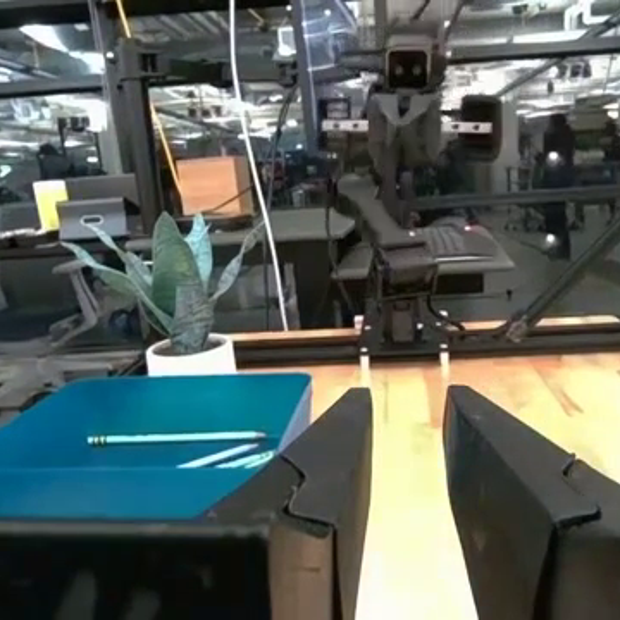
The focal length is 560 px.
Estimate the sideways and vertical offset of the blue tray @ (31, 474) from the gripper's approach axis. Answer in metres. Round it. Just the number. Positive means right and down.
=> (-0.25, 0.19)
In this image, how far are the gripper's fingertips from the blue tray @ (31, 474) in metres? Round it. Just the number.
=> 0.39
